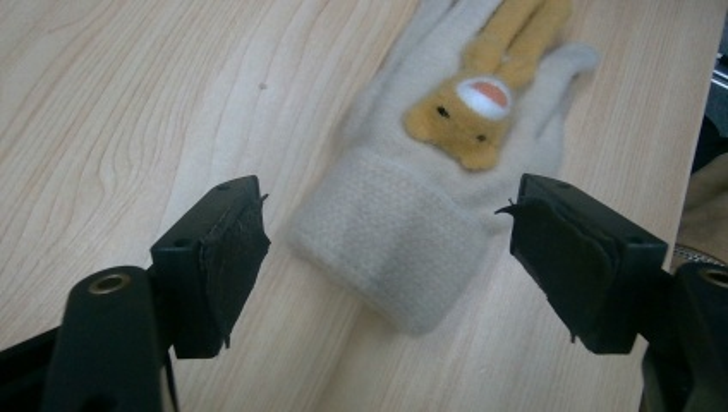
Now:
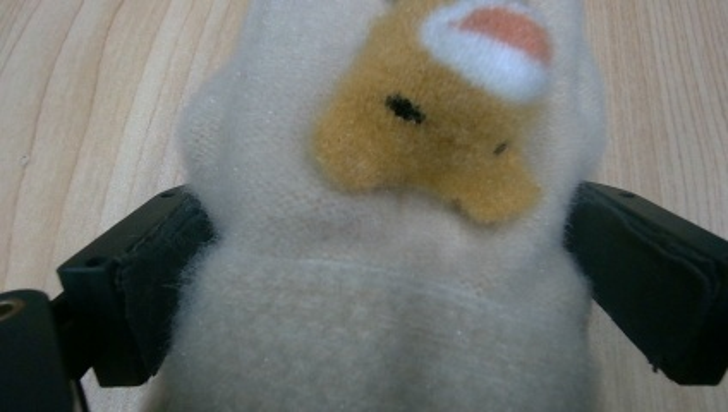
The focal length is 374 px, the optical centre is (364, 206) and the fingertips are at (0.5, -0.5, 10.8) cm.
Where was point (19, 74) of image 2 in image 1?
[263, 36]
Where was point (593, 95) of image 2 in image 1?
[557, 135]
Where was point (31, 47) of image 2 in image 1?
[271, 23]
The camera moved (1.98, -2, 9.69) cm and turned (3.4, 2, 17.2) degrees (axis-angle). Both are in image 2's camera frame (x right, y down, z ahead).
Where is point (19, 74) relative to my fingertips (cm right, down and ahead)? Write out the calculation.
Match in image 1: (263, 36)
Lens distortion: small
With the camera's turn undone = (263, 36) rotated by (-3.4, -2, -17.2) degrees = (209, 99)
Disparity in x = 209 − 19 = 190 px
Pixels from centre = 209 − 364 = -155 px
Depth = (focal length × move right − pixels from centre × move ahead) ÷ disparity = (374 × 1.98 − (-155) × 9.69) ÷ 190 = (740.52 − (-1501.95)) ÷ 190 = 2242.47 ÷ 190 = 11.8 cm
Right of the camera = (x − centre x) × depth ÷ focal length = (19 − 364) × 11.8 ÷ 374 = -10.9 cm
Down from the camera = (y − centre y) × depth ÷ focal length = (74 − 206) × 11.8 ÷ 374 = -4.2 cm
From the fingertips = (right, down, depth) − fingertips = (-10.9, -4.2, 11.8) − (0.5, -0.5, 10.8) = (-11.4, -3.7, 1.0) cm
Between the fingers? no
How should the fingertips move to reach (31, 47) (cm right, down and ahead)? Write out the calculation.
Match in image 1: (271, 23)
Lens distortion: small
With the camera's turn undone = (271, 23) rotated by (-3.4, -2, -17.2) degrees = (213, 84)
Disparity in x = 213 − 31 = 182 px
Pixels from centre = 213 − 364 = -151 px
Depth = (focal length × move right − pixels from centre × move ahead) ÷ disparity = (374 × 1.98 − (-151) × 9.69) ÷ 182 = (740.52 − (-1463.19)) ÷ 182 = 2203.71 ÷ 182 = 12.1 cm
Right of the camera = (x − centre x) × depth ÷ focal length = (31 − 364) × 12.1 ÷ 374 = -10.8 cm
Down from the camera = (y − centre y) × depth ÷ focal length = (47 − 206) × 12.1 ÷ 374 = -5.1 cm
From the fingertips = (right, down, depth) − fingertips = (-10.8, -5.1, 12.1) − (0.5, -0.5, 10.8) = (-11.3, -4.6, 1.3) cm
Between the fingers? no
